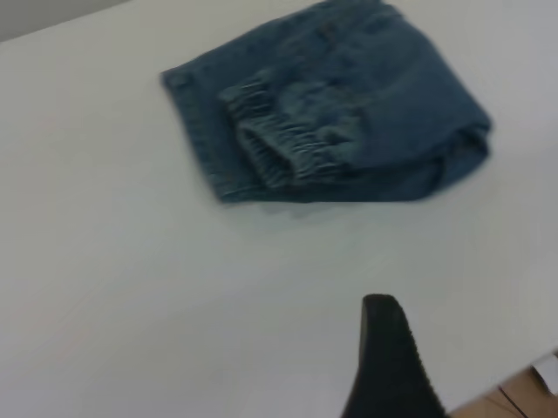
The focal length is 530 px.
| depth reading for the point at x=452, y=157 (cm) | 52.3 |
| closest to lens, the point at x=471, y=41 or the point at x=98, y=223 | point at x=98, y=223 |
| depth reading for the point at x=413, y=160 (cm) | 49.8 |
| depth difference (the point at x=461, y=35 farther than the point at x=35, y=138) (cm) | 9.1 |
